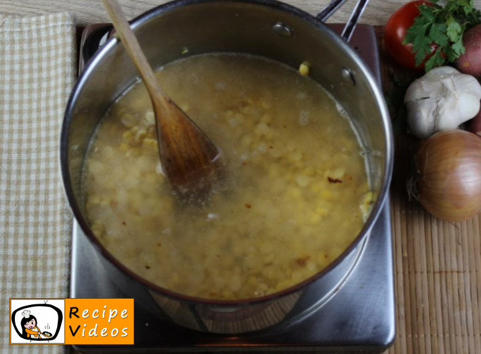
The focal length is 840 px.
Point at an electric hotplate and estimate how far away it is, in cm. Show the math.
Location: (314, 332)
Endpoints: (70, 285), (393, 285)
Span in pixels = 393 - 70 = 323 px
Real span ≈ 25.0 cm
Distance = focal length × real span / span in pixels = 840 × 25.0 / 323 = 65.0 cm
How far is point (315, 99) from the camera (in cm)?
68.3
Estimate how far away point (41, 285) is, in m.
0.679
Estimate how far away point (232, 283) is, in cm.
62.4
